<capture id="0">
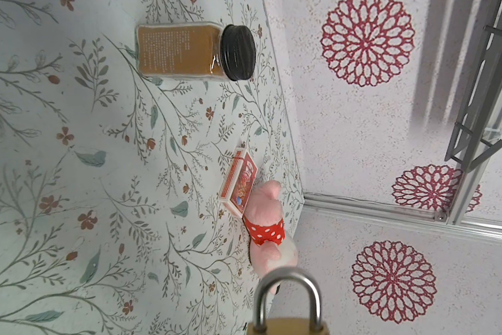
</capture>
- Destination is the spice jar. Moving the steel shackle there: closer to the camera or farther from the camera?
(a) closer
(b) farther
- (b) farther
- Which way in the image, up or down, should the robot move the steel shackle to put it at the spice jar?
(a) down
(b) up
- (b) up
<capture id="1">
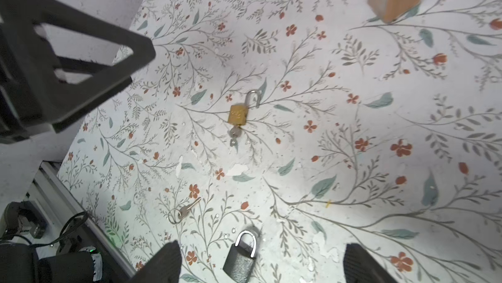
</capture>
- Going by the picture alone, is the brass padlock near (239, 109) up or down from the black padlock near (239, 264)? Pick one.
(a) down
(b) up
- (b) up
